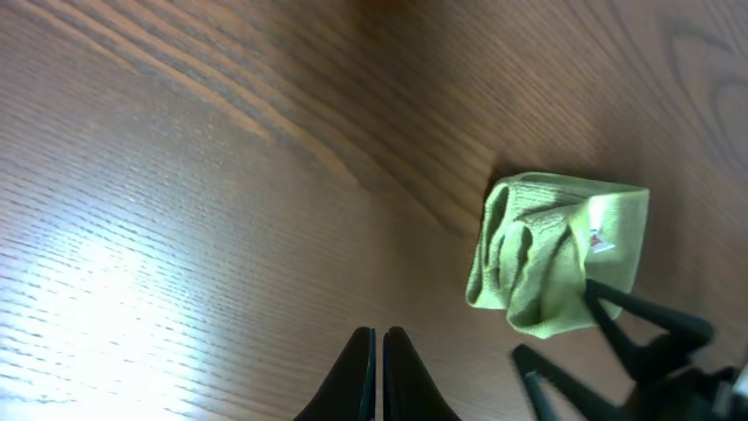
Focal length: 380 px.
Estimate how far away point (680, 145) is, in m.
0.369
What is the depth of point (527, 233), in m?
0.277
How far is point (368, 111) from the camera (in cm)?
24.8
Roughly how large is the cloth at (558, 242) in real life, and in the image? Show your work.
Actual size ≈ 13.0 cm
Opposite edges: (540, 337), (571, 176)
Apparent size = √((571 − 540)² + (337 − 176)²) = 164 px
